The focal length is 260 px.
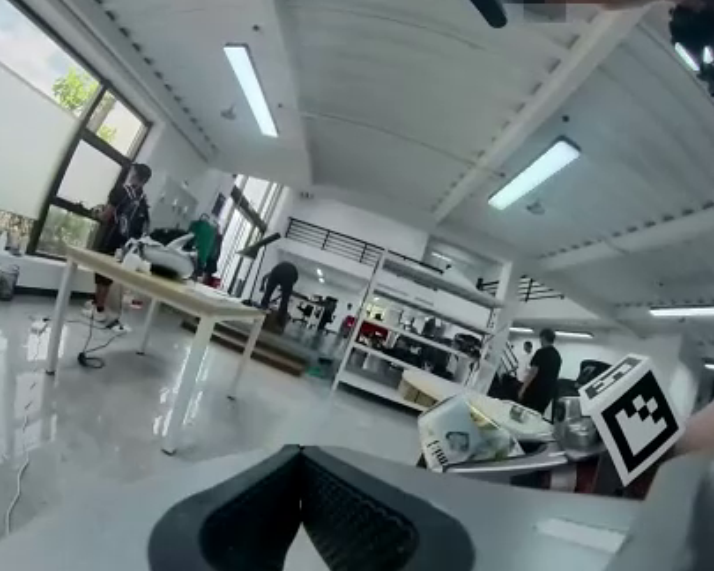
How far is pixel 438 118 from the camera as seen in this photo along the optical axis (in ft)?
7.438

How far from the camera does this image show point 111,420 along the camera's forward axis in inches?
32.46

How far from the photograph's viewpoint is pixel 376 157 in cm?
313.1

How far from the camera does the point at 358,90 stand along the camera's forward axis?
2183 mm

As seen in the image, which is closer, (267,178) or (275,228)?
(267,178)

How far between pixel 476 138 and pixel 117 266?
290.4 cm

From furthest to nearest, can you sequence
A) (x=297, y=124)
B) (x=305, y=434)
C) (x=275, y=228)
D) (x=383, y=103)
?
(x=275, y=228) > (x=297, y=124) > (x=383, y=103) > (x=305, y=434)

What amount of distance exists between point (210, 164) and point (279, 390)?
12.337ft

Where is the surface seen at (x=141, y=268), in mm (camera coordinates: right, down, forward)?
(-1023, -108, 1024)

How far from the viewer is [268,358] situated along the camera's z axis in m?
3.113

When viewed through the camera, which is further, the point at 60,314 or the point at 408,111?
the point at 408,111

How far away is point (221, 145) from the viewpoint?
363.5cm

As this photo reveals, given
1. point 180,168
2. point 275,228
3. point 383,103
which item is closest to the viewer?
point 383,103

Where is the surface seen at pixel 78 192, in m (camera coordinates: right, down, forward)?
(-3.039, -1.192, 1.946)

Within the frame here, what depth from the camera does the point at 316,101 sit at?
2423mm

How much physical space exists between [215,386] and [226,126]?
3.350 meters

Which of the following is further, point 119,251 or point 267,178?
point 267,178

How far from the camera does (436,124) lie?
2.344m

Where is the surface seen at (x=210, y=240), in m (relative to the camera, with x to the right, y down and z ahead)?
(-2.392, -0.808, 3.986)

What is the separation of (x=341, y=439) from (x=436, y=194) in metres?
3.108

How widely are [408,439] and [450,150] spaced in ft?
9.410

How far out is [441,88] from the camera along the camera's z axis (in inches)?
75.93

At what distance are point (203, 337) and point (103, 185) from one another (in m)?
3.126
